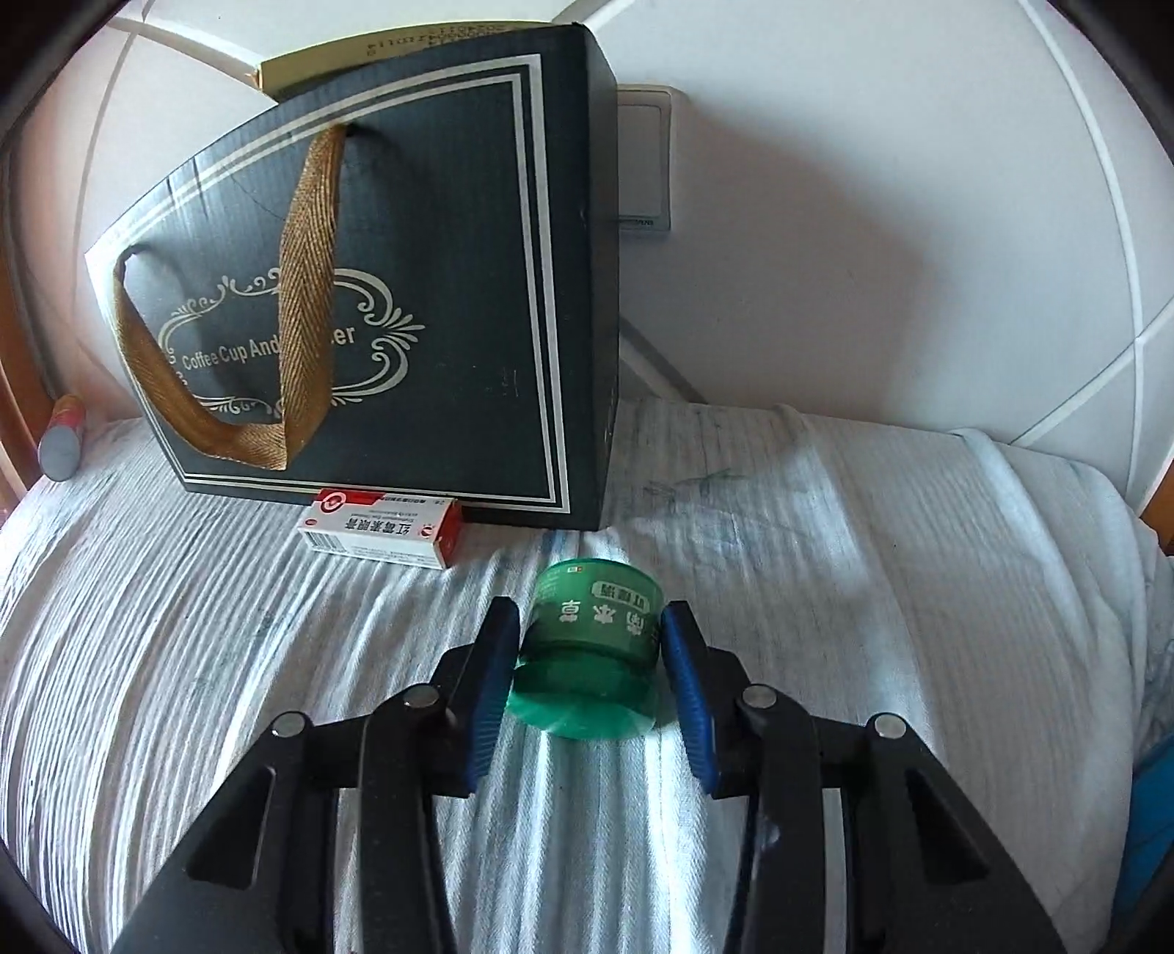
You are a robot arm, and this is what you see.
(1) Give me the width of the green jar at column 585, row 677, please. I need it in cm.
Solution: Roughly 3.5 cm.
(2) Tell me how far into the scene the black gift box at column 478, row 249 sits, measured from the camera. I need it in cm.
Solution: I'd say 11.0 cm.
